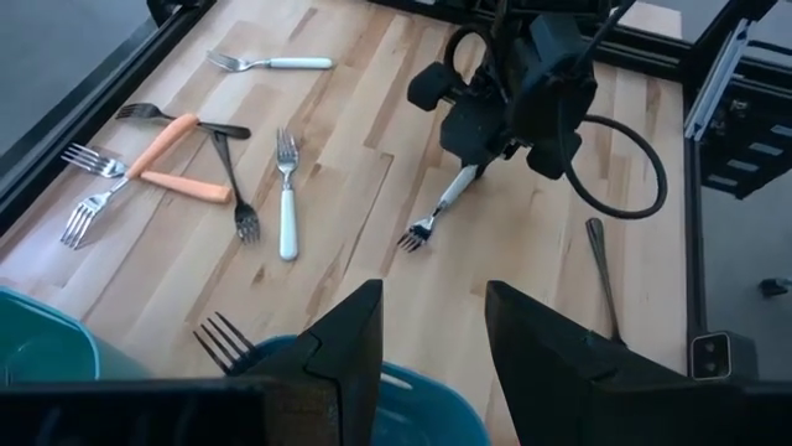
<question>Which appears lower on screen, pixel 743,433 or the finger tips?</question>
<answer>Pixel 743,433</answer>
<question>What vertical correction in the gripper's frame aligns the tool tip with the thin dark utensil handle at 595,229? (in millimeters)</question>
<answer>Down by 107 mm</answer>
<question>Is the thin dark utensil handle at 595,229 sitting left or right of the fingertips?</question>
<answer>Right</answer>
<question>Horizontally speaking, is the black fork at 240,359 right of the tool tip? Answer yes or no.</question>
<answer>No</answer>
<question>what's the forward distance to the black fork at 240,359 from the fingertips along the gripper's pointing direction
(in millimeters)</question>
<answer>126 mm</answer>
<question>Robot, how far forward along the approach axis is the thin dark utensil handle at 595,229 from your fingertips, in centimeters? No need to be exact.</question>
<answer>34 cm</answer>
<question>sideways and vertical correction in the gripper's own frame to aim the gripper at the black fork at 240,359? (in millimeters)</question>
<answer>Left by 118 mm and down by 121 mm</answer>
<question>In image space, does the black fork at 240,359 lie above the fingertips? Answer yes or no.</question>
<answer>No</answer>
